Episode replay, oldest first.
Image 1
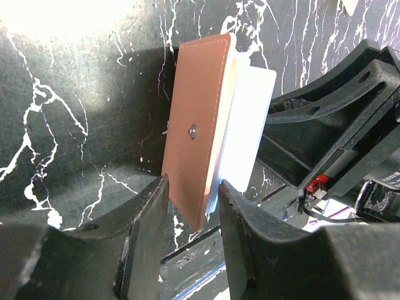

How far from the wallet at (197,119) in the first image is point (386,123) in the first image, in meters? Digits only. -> 0.111
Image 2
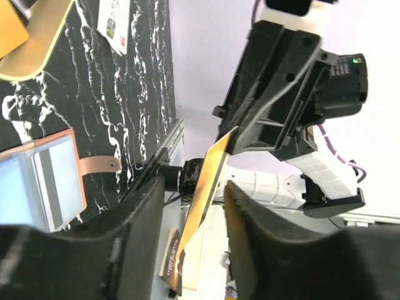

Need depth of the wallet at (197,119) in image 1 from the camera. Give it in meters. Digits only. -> 0.149
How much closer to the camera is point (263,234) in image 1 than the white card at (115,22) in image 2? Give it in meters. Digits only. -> 0.293
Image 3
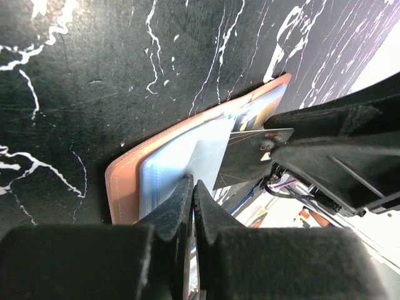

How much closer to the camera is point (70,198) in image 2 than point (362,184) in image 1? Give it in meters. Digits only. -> 0.143
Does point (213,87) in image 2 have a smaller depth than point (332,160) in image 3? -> no
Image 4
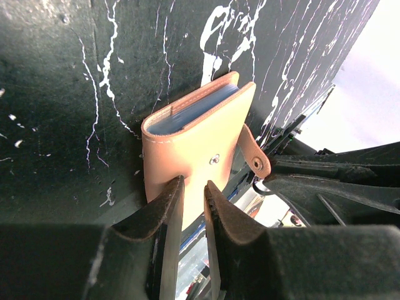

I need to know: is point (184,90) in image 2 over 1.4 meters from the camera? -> no
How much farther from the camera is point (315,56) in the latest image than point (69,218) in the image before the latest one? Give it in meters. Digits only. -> 0.208
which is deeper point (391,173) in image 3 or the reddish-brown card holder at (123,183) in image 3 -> point (391,173) in image 3
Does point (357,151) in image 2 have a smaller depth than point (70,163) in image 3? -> no
